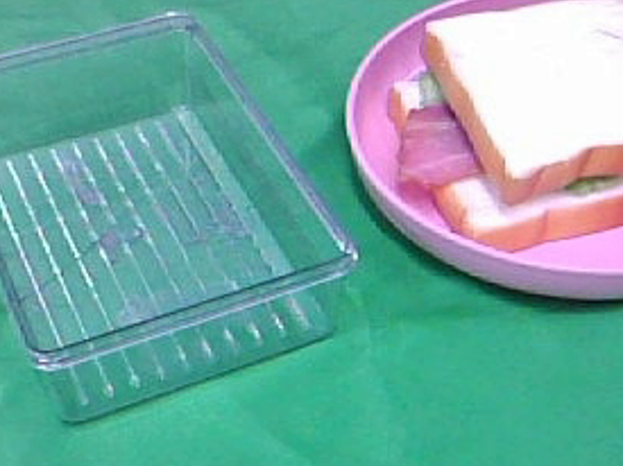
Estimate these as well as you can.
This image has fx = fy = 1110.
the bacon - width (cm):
3.2
